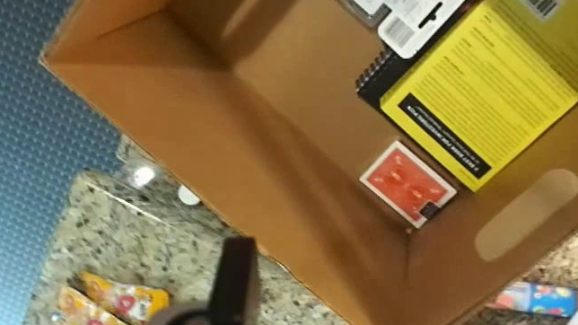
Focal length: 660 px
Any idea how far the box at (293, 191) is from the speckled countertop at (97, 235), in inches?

Roughly 9.7 in.

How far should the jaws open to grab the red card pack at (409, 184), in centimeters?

About 6.5 cm.

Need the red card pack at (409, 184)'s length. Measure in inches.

It's 3.6 in long.

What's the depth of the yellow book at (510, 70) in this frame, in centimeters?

The yellow book at (510, 70) sits about 65.3 cm away.

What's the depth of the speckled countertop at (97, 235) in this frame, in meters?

0.742 m.

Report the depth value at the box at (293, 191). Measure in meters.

It's 0.652 m away.

